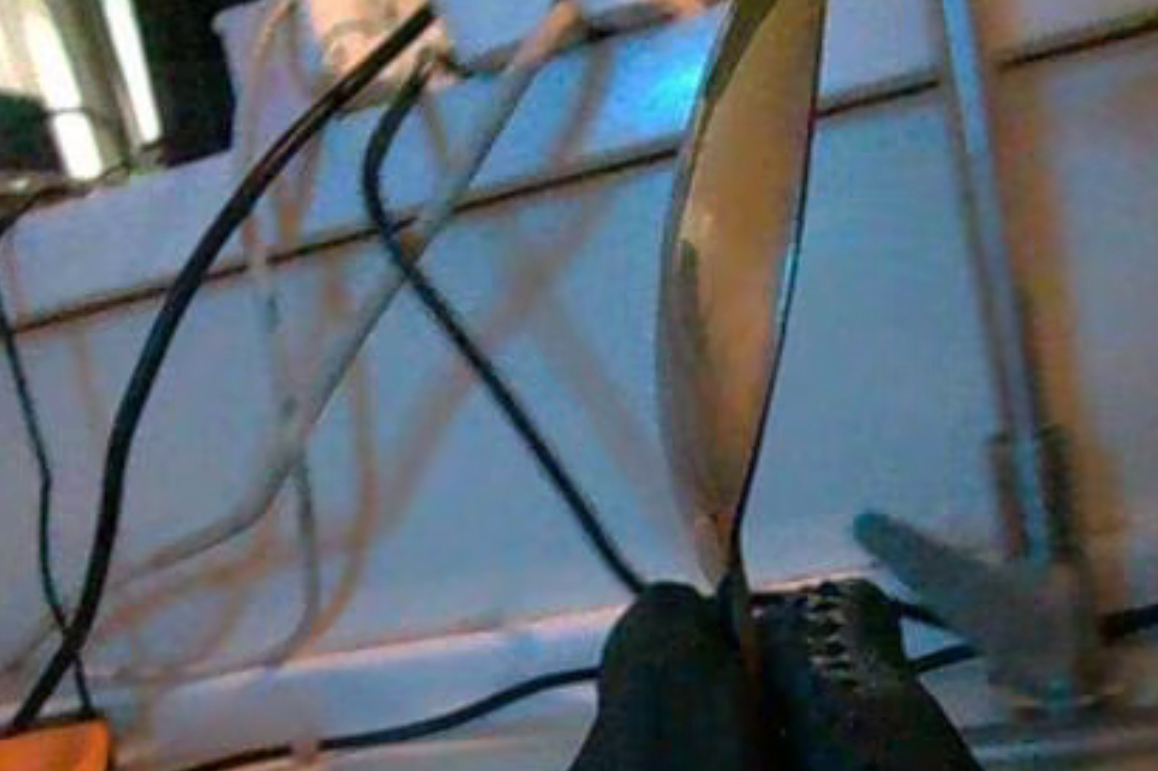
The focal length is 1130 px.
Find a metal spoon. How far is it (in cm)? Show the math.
Location: (744, 249)
Edge pixels: (671, 215), (796, 236)
Apparent size = √((796 − 671)² + (236 − 215)²) = 127 px
Real size ≈ 1.2 cm
Distance = focal length × real size ÷ apparent size = 1130 × 1.2 ÷ 127 = 10.7 cm
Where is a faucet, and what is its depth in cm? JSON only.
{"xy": [1012, 306], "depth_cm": 32.5}
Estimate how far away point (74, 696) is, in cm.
46.5
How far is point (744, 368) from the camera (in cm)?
10.4
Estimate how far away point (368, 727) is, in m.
0.47
